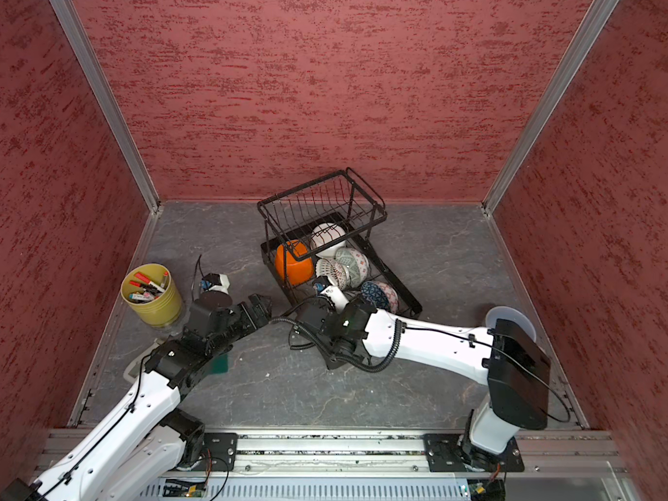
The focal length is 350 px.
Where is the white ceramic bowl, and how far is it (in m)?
(328, 237), 0.813 m
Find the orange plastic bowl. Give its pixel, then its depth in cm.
(293, 264), 95.1 cm
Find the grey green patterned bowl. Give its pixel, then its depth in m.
(356, 265), 0.935 m
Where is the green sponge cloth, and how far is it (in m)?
(220, 363), 0.879 m
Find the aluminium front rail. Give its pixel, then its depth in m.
(351, 453), 0.762 m
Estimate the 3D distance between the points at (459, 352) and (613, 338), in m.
0.56
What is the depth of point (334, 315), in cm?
64.2
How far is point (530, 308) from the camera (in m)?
1.05
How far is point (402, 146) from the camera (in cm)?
109.1
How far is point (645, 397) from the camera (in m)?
0.70
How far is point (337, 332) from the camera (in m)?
0.57
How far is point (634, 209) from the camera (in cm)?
72.6
